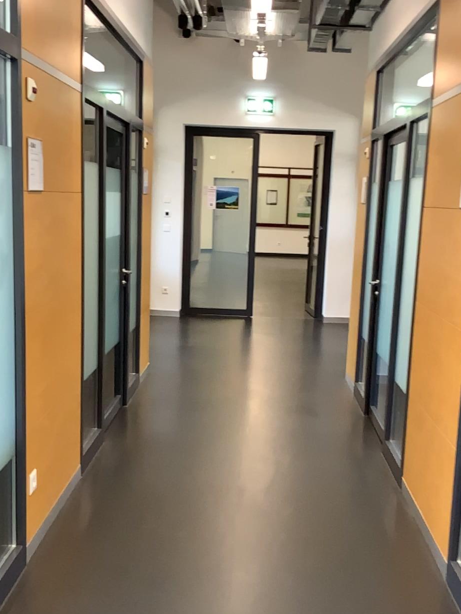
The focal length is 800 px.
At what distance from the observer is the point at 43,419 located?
3.74 m

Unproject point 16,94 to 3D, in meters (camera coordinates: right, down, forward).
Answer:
(-0.86, -0.86, 3.27)

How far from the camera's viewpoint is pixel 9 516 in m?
3.39

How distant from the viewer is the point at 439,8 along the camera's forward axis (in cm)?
370

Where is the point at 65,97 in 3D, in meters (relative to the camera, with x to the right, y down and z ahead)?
(-0.73, -0.93, 3.61)

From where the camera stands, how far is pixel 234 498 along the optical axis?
4138mm

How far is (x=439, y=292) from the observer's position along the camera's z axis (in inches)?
143

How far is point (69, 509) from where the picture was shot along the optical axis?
3.91 meters

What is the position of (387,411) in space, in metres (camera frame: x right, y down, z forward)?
(0.99, 0.66, 4.94)

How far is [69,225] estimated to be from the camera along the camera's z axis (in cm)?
380

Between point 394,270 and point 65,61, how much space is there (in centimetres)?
234

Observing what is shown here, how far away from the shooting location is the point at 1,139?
3153 mm

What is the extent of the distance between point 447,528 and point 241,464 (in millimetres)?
1523

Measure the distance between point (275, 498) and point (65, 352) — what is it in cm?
132

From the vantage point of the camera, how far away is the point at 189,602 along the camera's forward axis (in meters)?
3.08
